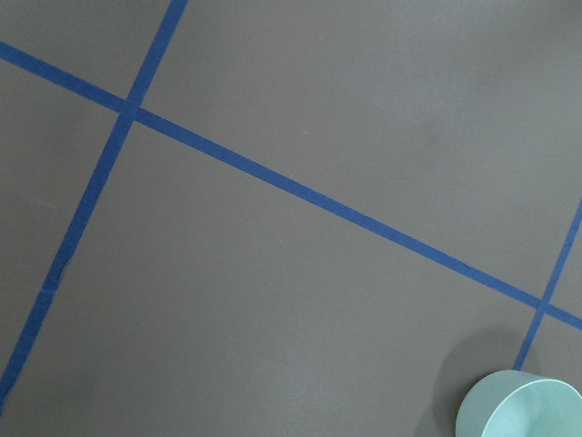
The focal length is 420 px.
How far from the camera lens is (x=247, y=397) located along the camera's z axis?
0.331 metres

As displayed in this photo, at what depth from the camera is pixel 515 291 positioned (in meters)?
0.388

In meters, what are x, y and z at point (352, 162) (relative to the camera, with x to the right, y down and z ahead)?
(0.049, -0.046, 0.335)

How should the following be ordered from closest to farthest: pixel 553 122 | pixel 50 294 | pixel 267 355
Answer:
1. pixel 50 294
2. pixel 267 355
3. pixel 553 122

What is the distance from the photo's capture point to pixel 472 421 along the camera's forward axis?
35.7 centimetres

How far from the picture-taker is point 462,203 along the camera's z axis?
0.365 meters

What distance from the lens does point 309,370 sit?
343mm

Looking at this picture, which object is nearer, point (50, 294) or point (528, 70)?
point (50, 294)

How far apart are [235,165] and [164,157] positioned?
51 millimetres

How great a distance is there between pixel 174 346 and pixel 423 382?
217 mm

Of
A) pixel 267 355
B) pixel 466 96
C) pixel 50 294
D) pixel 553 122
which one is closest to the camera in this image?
pixel 50 294

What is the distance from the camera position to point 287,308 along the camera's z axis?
1.093ft

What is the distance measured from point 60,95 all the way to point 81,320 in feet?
0.503

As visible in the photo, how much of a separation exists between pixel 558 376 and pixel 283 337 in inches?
11.22

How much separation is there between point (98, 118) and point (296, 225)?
6.24 inches

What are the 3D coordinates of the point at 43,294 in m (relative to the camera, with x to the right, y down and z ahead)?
(-0.169, 0.051, 0.287)

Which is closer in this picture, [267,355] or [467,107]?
[267,355]

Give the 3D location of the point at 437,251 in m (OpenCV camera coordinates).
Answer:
(0.126, 0.027, 0.363)

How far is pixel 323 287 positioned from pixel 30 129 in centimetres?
23.6

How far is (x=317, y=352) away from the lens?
343mm

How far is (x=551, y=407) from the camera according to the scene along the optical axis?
15.36 inches

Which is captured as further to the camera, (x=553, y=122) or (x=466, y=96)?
(x=553, y=122)

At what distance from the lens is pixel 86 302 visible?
0.966 feet
